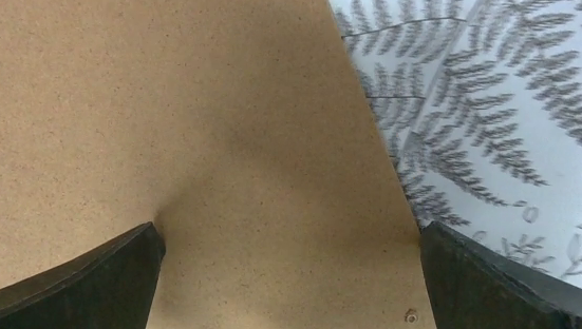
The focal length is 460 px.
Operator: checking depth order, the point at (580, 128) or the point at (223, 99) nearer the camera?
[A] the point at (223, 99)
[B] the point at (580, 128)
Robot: B
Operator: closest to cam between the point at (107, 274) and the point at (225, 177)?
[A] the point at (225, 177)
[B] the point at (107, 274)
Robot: B
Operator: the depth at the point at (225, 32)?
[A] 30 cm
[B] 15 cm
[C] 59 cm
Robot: B
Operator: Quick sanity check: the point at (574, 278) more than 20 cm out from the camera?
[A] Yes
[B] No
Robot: B
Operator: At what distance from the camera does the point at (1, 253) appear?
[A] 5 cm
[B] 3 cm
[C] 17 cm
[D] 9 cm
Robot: C
